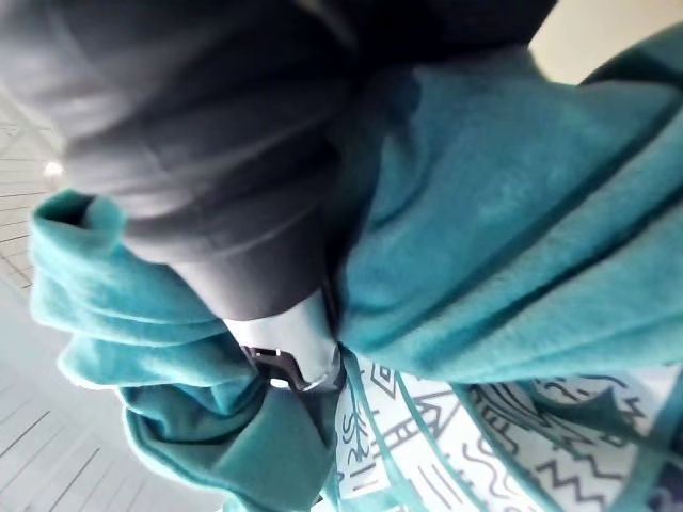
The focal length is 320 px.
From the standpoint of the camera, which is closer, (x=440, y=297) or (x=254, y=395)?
(x=440, y=297)

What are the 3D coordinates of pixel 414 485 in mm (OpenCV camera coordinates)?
(21, 59, 85)

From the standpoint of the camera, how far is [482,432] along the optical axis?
0.071m

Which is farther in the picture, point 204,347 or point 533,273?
point 204,347

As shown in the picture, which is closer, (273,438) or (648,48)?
(648,48)

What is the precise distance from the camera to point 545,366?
0.208ft

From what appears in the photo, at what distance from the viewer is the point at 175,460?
9.5 centimetres

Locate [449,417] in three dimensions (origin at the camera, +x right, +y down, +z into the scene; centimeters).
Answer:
(2.6, 3.5, 7.4)

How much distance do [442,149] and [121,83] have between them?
0.052 metres

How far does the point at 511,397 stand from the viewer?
0.076m

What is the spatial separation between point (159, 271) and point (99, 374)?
3.8 centimetres

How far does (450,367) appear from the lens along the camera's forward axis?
69mm

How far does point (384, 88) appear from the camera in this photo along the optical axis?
0.063 meters

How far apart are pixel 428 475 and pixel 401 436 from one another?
11 mm

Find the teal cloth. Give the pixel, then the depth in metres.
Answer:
[511,267], 0.061 metres

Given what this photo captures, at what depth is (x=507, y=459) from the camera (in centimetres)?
6.9

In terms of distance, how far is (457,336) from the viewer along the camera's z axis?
0.067m

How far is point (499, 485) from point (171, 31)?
3.84 inches
